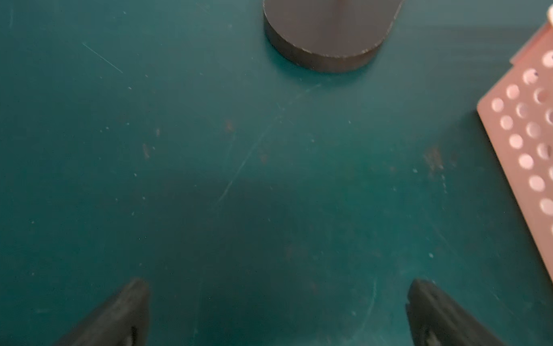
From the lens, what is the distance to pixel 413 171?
0.655 ft

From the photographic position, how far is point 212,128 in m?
0.21

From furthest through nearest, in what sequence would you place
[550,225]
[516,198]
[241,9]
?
1. [241,9]
2. [516,198]
3. [550,225]

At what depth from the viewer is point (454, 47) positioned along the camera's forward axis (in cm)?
24.6

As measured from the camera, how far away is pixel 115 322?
8.3 centimetres

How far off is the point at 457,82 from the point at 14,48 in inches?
15.31

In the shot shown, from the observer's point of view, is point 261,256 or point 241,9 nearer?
point 261,256

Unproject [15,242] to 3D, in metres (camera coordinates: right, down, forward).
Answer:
(-0.161, 0.039, 0.173)

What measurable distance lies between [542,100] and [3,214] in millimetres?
347

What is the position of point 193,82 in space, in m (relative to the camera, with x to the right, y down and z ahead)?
(-0.069, -0.071, 0.220)

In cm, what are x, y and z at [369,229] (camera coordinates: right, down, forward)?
(6.2, 3.4, 18.4)

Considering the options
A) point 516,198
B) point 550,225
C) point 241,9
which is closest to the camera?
point 550,225

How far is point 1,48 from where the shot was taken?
0.23 meters

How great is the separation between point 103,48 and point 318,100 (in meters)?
0.19

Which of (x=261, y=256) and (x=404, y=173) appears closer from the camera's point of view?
(x=261, y=256)

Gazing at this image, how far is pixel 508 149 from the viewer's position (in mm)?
187

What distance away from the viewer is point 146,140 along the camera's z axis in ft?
0.66

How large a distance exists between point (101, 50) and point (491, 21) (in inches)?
14.93

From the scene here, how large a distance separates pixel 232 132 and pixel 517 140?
0.20m

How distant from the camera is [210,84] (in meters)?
0.22

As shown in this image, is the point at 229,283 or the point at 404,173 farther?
the point at 404,173

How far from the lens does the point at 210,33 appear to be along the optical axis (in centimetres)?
24.0

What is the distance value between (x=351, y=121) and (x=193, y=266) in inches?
5.87
